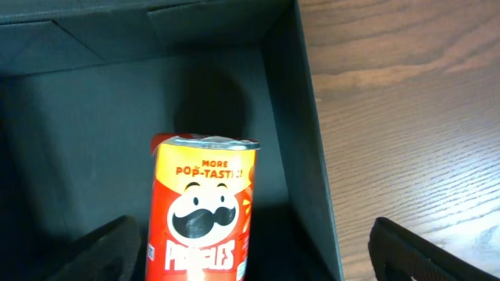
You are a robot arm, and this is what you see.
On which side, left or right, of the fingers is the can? left
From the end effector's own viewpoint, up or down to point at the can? down
